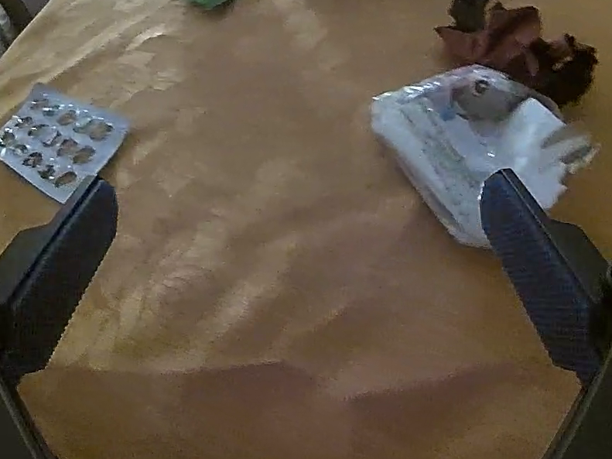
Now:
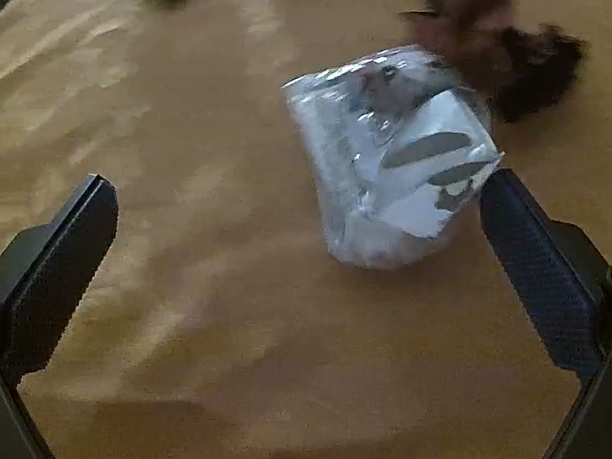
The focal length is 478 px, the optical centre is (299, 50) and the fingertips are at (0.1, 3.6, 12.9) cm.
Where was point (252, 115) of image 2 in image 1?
[310, 115]
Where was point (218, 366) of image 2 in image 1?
[298, 329]
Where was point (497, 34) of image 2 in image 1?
[527, 45]
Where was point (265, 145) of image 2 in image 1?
[326, 140]
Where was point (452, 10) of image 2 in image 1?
[487, 26]
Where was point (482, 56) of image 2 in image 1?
[515, 63]
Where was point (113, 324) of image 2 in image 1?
[194, 301]
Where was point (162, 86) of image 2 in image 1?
[218, 89]
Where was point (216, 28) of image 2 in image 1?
[264, 36]
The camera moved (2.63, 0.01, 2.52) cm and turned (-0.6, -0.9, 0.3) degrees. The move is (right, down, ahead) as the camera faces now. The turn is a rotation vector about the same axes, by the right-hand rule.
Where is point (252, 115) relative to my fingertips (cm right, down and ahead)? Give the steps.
Same point in image 1: (310, 115)
Lens distortion: small
With the camera's turn undone = (310, 115) rotated by (0.6, 0.9, -0.3) degrees = (318, 110)
Shift in x = 318 - 252 = 66 px
Pixels from centre = 318 - 299 = 19 px
Depth = (focal length * move right - pixels from centre * move ahead) / shift = (478 * 2.63 - 19 * 2.52) / 66 = (1257.14 - 47.88) / 66 = 1209.26 / 66 = 18.3 cm
Right of the camera = (x - centre x) * depth / focal length = (252 - 299) * 18.3 / 478 = -1.8 cm
Down from the camera = (y - centre y) * depth / focal length = (115 - 50) * 18.3 / 478 = 2.5 cm
Offset = (right, down, depth) - fingertips = (-1.8, 2.5, 18.3) - (0.1, 3.6, 12.9) = (-1.9, -1.1, 5.4) cm
Between the fingers? no
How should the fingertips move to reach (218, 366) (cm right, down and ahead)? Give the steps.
Same point in image 1: (298, 329)
Lens distortion: too large to triangulate
Estimated depth: about 11.4 cm
Right of the camera: about -2.3 cm
Down from the camera: about 9.1 cm
Offset = (right, down, depth) - fingertips = (-2.3, 9.1, 11.4) - (0.1, 3.6, 12.9) = (-2.4, 5.5, -1.5) cm
Between the fingers? no
